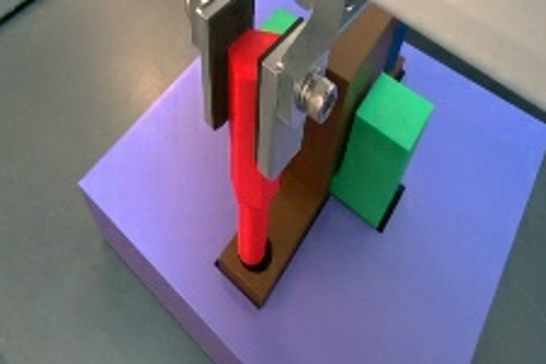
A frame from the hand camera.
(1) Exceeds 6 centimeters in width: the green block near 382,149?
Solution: Nope
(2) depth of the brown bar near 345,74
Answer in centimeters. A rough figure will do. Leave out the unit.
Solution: 17
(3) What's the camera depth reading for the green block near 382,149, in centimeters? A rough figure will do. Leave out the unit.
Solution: 19
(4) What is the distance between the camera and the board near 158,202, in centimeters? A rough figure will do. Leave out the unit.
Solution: 24
